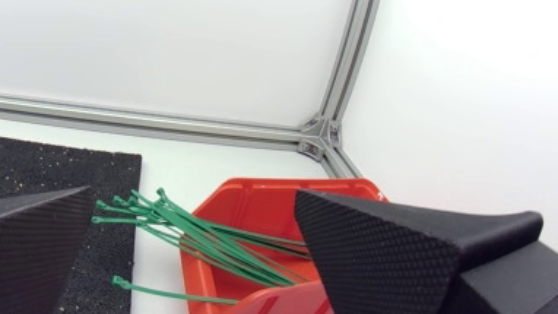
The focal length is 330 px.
(1) Range to the spot at (10,206)? No need to be exact. Spell it out.
Solution: Five centimetres
(2) Which of these is closer to the viewer: the spot at (206,136) or the spot at (247,196)?
Solution: The spot at (247,196)
(3) If you measured from the camera, how much farther would the spot at (132,0) be than the spot at (371,230)? No need to be exact. Spell it out.
Solution: Forty-one centimetres
